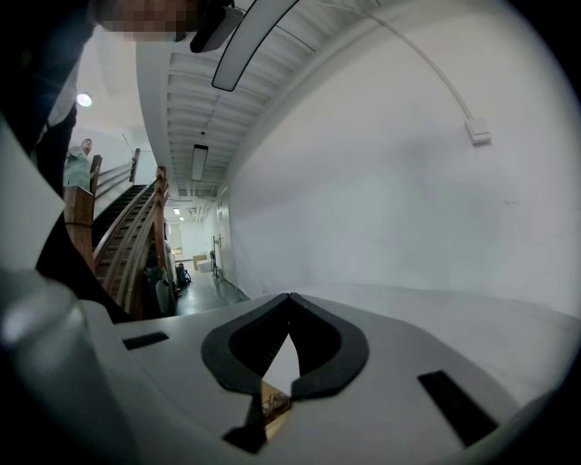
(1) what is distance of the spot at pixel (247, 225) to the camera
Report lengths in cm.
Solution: 179
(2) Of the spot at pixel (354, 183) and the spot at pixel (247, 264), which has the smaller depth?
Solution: spot at pixel (354, 183)
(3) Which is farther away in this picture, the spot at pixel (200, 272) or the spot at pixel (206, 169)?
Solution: spot at pixel (200, 272)
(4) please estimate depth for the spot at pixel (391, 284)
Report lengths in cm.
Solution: 53
